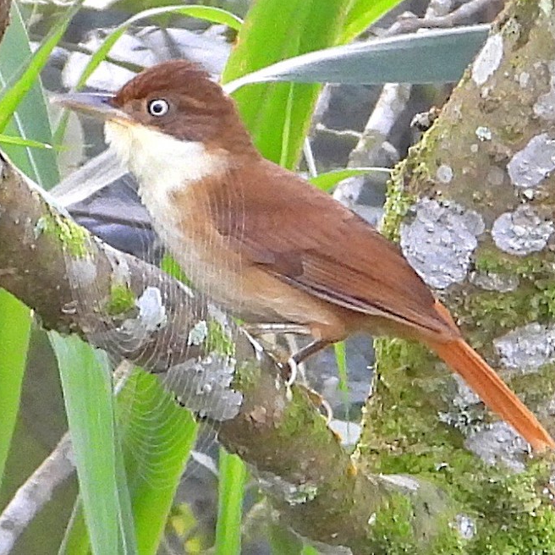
(1) Based on this photo, what's the distance between the surface at [10, 359] and the bird @ [274, 230] in centimeters? Format: JSON
Solution: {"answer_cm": 9.1}
(2) Find which of the surface at [224, 414] and the bird @ [274, 230] lies farther from the camera. Format: JSON
Solution: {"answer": "bird @ [274, 230]"}
(3) How much distance separates the camera from the surface at [286, 140] in centimeters? Format: JSON
Solution: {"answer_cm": 61.7}
(4) Estimate depth: the surface at [554, 36]. Use centimeters. Format: JSON
Solution: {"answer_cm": 53.3}
(5) Please determine how far apart the surface at [286, 140] and the surface at [554, 36] are. Use centimeters. Format: JSON
Solution: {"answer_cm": 11.4}
